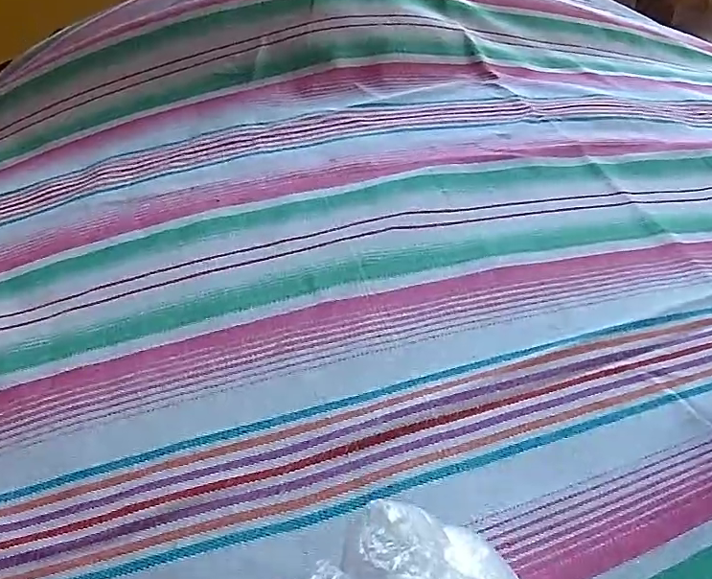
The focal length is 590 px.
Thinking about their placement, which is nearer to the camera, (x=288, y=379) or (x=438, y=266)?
(x=288, y=379)

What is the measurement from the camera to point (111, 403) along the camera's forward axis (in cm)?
16.1

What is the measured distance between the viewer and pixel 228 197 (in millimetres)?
240

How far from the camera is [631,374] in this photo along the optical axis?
16.8 centimetres

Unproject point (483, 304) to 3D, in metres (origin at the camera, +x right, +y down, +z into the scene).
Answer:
(0.041, 0.004, 0.189)

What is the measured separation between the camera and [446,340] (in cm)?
17.6

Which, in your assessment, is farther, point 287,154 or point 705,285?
point 287,154

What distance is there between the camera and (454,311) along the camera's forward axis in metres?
0.19

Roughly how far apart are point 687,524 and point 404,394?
3.36 inches

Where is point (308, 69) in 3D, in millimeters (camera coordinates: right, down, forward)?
(-30, -128, 323)

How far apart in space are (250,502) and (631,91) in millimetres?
355

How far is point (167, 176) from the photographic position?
0.841 feet

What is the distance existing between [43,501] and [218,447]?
0.05 m

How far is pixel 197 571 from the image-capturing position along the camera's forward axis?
0.12m

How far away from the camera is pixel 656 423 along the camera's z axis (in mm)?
152

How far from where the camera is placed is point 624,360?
6.75 inches

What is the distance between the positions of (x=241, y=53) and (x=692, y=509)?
12.56 inches

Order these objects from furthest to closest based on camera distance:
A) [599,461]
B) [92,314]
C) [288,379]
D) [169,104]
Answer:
[169,104]
[92,314]
[288,379]
[599,461]

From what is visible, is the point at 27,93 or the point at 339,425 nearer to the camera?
the point at 339,425

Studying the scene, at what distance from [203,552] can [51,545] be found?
0.139 feet

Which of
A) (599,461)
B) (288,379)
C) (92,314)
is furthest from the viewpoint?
(92,314)

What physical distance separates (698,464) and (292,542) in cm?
11.4

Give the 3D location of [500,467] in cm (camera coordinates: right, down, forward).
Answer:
(3.7, 4.5, 14.2)
